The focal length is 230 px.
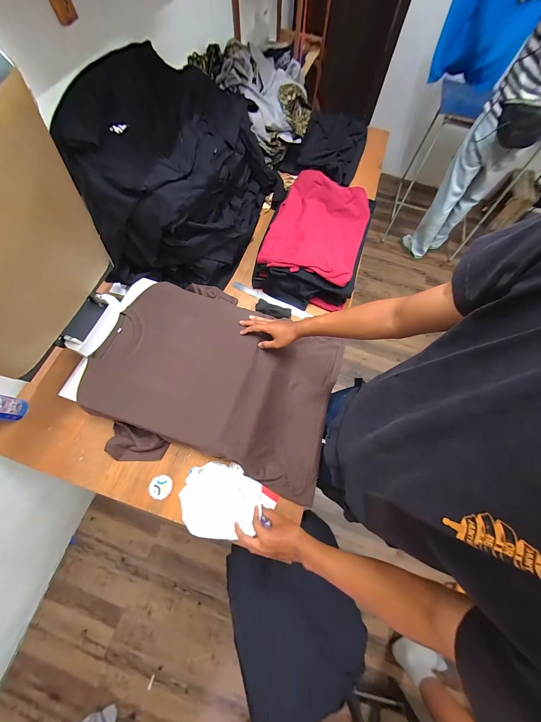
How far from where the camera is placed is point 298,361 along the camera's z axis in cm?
76.1

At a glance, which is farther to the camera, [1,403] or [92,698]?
[92,698]

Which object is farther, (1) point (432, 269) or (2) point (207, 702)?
(1) point (432, 269)

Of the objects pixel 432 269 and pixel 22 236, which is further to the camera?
pixel 432 269

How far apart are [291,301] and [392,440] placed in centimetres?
61.6

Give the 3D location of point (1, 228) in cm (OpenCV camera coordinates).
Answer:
(-55.5, -27.3, 48.4)

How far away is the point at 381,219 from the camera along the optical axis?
2171mm

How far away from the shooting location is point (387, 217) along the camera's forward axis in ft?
7.222

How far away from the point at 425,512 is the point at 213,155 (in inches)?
37.10

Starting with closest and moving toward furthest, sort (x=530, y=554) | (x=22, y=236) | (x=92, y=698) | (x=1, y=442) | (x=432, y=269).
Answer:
(x=530, y=554) < (x=22, y=236) < (x=1, y=442) < (x=92, y=698) < (x=432, y=269)

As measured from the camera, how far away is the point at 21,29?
1.751ft

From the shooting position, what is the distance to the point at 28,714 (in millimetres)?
1022

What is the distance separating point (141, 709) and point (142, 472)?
4.235 feet

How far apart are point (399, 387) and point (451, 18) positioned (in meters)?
2.685

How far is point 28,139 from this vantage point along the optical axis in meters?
0.409

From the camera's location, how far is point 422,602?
32.1cm

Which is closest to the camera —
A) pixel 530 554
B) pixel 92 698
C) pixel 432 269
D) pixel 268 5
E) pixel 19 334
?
pixel 530 554

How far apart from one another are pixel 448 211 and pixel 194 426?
2.254 metres

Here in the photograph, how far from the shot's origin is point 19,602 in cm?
119.9

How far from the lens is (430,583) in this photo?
0.350 m

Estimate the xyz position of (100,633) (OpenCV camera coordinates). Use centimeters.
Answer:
(-80.7, 129.7, 111.6)

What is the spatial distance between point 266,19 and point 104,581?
3094 mm

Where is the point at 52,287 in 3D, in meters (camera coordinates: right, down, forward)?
(-0.551, -0.184, 0.593)
